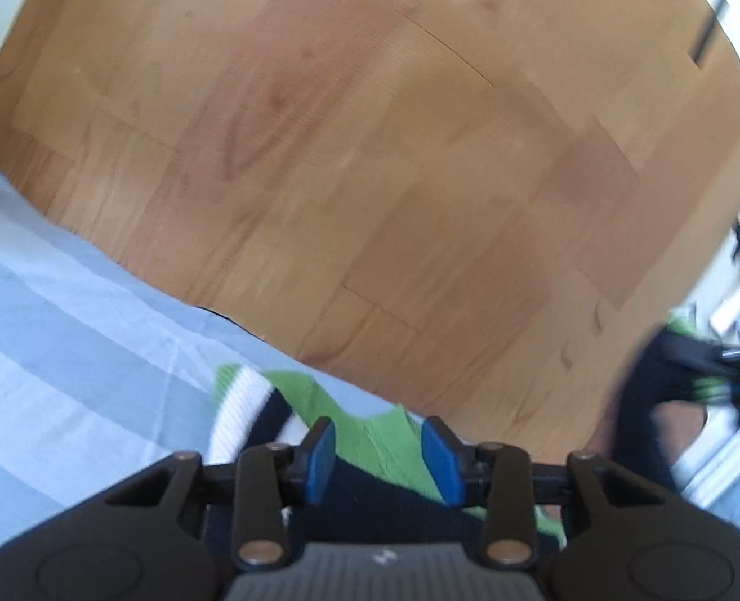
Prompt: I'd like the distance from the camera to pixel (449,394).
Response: 43.7 centimeters

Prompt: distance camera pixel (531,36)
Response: 29.3 centimeters

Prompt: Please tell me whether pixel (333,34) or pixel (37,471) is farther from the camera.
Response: Pixel (333,34)

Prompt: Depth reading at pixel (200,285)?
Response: 35.5 centimeters

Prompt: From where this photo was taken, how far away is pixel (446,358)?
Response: 42.0 centimeters

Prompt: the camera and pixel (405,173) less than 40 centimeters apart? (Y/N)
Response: Y

